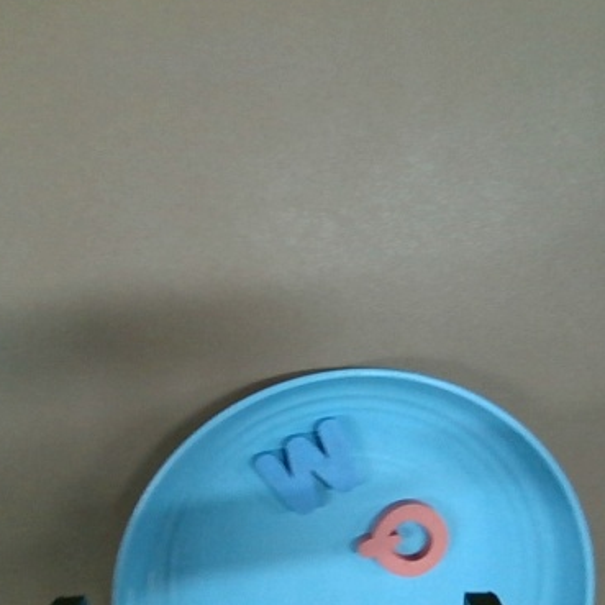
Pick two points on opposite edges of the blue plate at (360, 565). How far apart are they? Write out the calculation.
Real span ≈ 19.2 cm
Opposite edges: (117, 565), (592, 565)
Span in pixels = 592 − 117 = 475 px
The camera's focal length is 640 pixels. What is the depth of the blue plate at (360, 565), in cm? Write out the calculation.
Depth = focal length × real span / span in pixels = 640 × 19.2 / 475 = 25.9 cm
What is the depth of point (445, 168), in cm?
25.9
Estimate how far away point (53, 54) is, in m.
0.242
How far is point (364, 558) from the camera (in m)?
0.276
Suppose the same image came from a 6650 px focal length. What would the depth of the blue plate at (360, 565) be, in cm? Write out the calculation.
Depth = focal length × real span / span in pixels = 6650 × 19.2 / 475 = 268.8 cm
